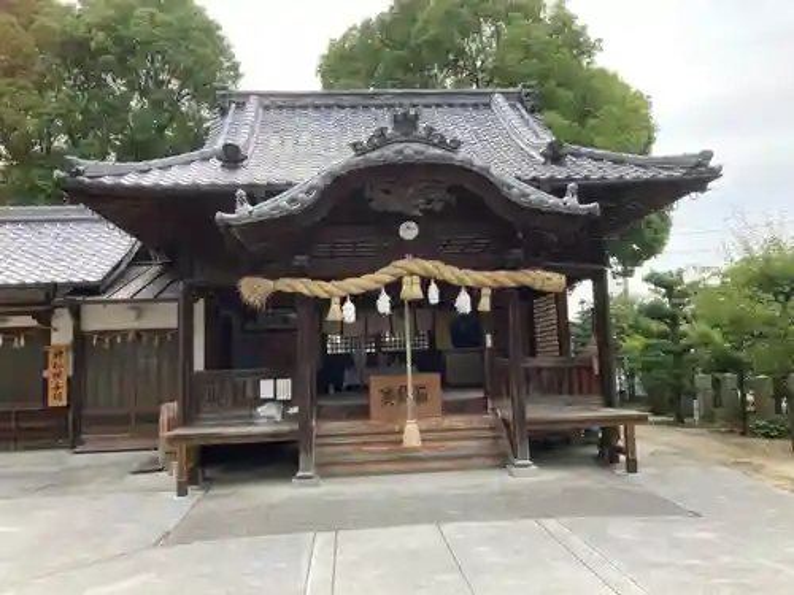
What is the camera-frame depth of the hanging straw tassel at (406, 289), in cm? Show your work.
Opposite edges: (407, 275), (405, 300)
True size across the line of sight ≈ 29.7 cm
Size in the image = √((407 - 405)² + (300 - 275)²) = 25 px
Focal length ≈ 710 px
Distance from the camera = focal length · true size / size in the image = 710 · 29.7 / 25 = 843.5 cm
